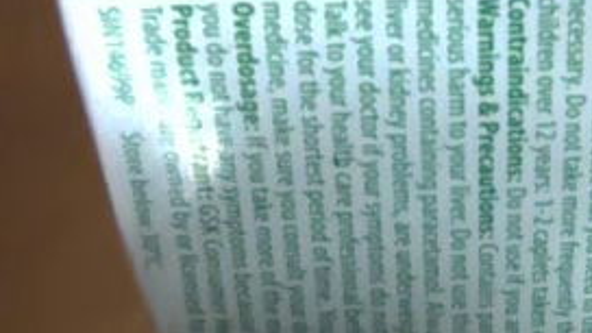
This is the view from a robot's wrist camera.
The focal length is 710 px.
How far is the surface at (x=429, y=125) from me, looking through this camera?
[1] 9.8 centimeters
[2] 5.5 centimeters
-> 2
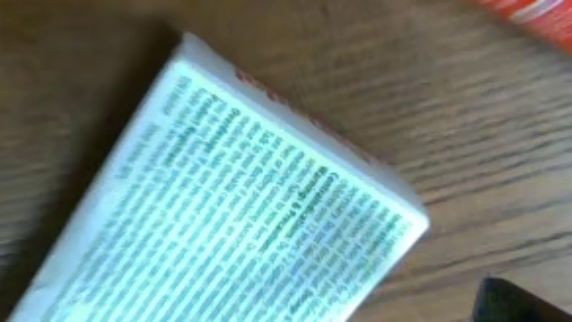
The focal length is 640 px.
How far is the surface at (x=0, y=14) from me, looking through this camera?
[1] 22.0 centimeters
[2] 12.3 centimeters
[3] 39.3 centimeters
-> 2
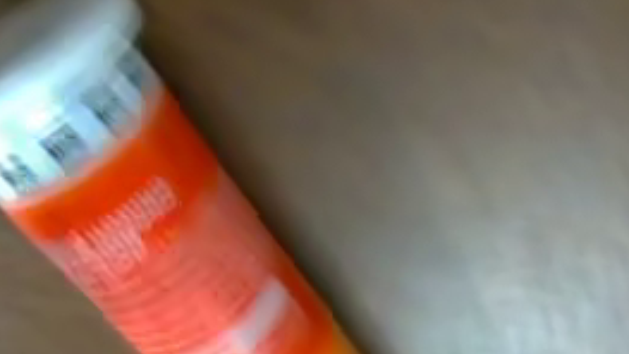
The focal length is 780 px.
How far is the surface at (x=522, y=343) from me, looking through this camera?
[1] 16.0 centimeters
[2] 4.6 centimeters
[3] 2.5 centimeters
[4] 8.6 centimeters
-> 1
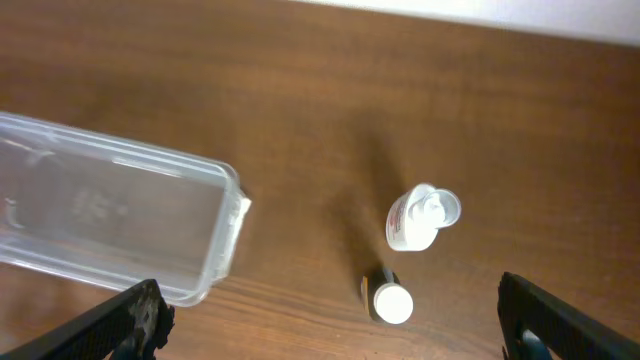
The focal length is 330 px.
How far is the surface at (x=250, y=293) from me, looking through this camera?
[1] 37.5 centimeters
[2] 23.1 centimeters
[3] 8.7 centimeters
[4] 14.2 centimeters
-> 1
